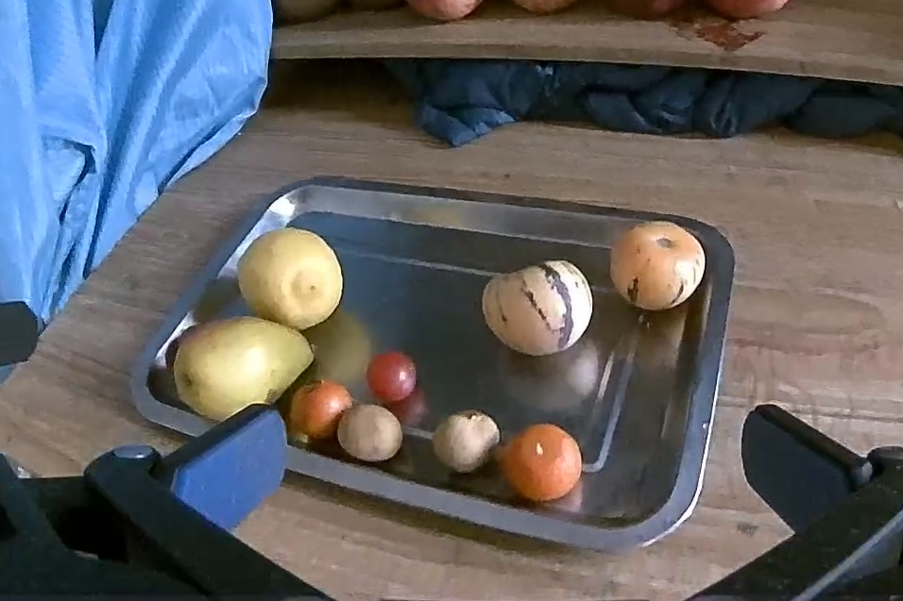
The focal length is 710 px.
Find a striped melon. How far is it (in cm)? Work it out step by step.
Position in the image: (537, 306)
Opposite edges: (488, 325), (592, 295)
Apparent size = sqrt((592 - 488)**2 + (325 - 295)**2) = 108 px
True size ~ 5.3 cm
Distance = focal length * true size / apparent size = 710 * 5.3 / 108 = 34.8 cm
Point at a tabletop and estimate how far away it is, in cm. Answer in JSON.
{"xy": [884, 252], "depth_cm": 37.9}
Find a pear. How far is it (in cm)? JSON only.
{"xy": [238, 363], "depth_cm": 32.1}
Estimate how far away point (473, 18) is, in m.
0.523
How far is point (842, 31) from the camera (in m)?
0.447
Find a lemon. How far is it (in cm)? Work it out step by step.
Position in the image: (289, 278)
Opposite edges: (278, 324), (302, 230)
Apparent size = sqrt((302 - 278)**2 + (324 - 230)**2) = 97 px
True size ~ 5.3 cm
Distance = focal length * true size / apparent size = 710 * 5.3 / 97 = 38.8 cm
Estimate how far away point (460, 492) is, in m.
0.303
